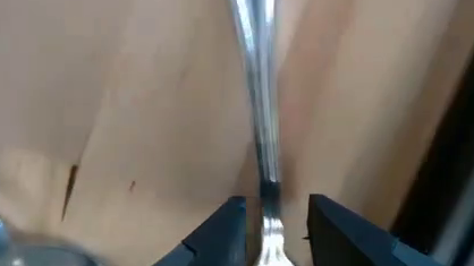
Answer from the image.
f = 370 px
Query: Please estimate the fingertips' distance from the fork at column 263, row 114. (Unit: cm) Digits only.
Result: 2.9
